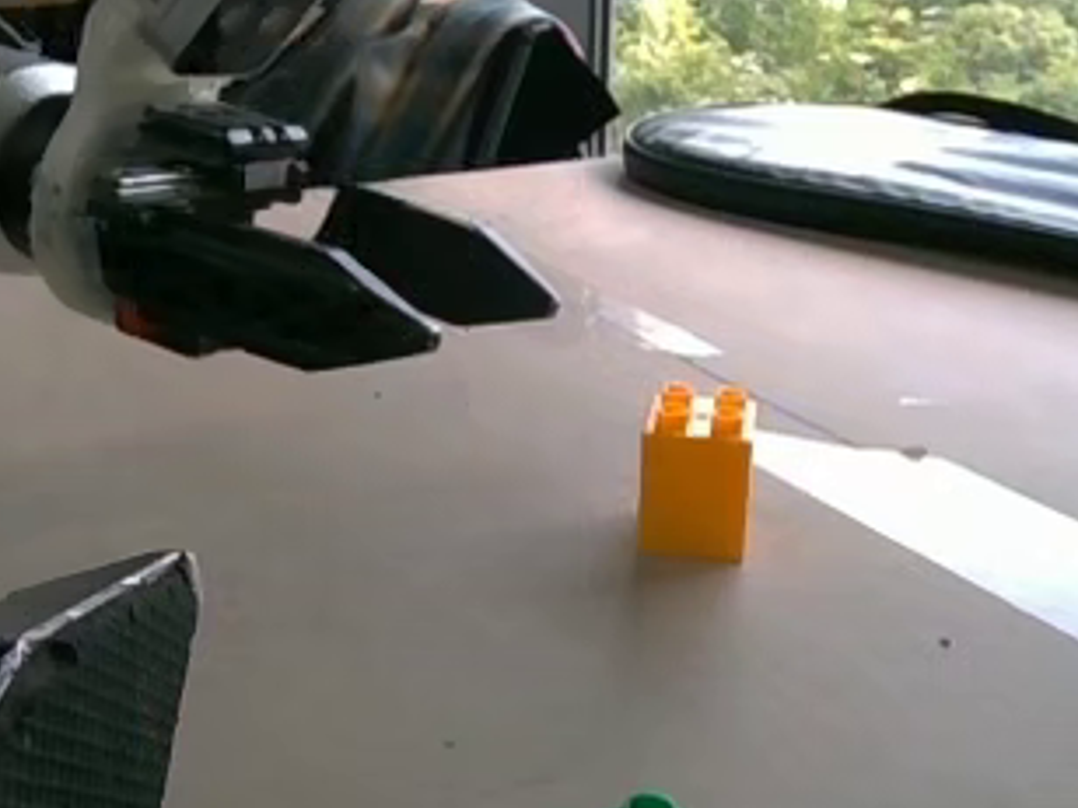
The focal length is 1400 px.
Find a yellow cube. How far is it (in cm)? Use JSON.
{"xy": [698, 470], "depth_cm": 38.8}
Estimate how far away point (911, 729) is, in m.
0.321
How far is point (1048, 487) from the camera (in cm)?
44.2
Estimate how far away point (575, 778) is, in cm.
30.2
